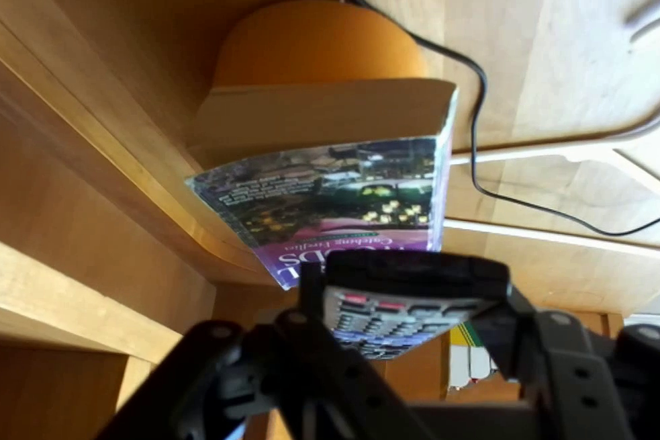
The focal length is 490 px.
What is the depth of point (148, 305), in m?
0.47
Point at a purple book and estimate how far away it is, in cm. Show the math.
Pixel: (311, 201)
Edge pixels: (233, 229), (445, 193)
Apparent size = sqrt((445 - 233)^2 + (229 - 193)^2) = 215 px
True size: about 10.7 cm
Distance from the camera = focal length * true size / apparent size = 490 * 10.7 / 215 = 24.4 cm
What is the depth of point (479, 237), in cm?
44.1
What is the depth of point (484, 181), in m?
0.36
